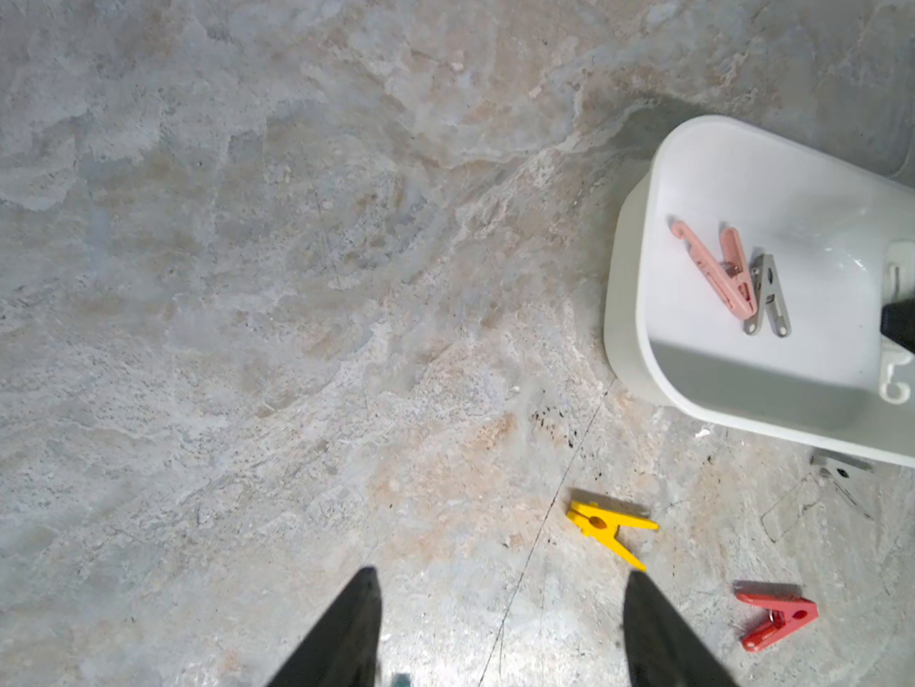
- nearest to the jaws — the yellow clothespin @ (598, 523) or the pink clothespin @ (728, 277)?
[A] the pink clothespin
[B] the yellow clothespin
- B
